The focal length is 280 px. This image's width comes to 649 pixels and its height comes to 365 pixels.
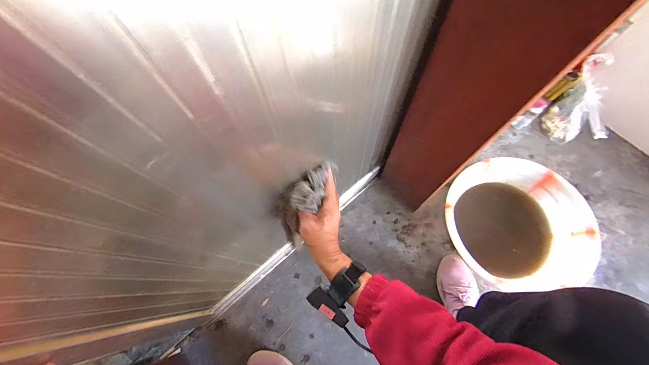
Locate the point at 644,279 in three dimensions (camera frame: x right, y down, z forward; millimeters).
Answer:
(845, 257, 730)

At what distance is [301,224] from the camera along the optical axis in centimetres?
43.4

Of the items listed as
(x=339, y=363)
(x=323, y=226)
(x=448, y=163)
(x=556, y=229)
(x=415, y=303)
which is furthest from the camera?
(x=556, y=229)

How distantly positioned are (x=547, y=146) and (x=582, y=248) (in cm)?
32.7

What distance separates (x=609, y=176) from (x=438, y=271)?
598 millimetres

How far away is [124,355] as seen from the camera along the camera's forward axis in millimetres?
659

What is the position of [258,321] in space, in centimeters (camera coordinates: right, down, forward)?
(-17.3, 36.7, 72.8)

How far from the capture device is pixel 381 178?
83.7cm

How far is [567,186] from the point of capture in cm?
71.7

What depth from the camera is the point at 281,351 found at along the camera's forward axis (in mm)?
697

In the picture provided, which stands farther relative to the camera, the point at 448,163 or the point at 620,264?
the point at 620,264

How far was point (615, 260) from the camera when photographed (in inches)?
29.51

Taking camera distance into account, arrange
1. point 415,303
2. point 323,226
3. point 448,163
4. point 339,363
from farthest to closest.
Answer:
point 339,363 → point 448,163 → point 323,226 → point 415,303

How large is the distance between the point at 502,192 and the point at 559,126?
0.28 metres

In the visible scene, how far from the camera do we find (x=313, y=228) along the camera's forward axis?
1.386 feet

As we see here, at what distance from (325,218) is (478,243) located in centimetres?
70.6

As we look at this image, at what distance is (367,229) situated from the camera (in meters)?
0.81

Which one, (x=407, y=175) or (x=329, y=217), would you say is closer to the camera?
(x=329, y=217)

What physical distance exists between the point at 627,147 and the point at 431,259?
0.71m

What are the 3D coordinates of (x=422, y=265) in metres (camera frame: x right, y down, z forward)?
(0.272, 0.229, 0.763)

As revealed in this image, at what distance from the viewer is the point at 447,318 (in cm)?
34.7

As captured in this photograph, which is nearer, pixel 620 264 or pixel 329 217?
pixel 329 217

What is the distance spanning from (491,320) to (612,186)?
70.0 cm
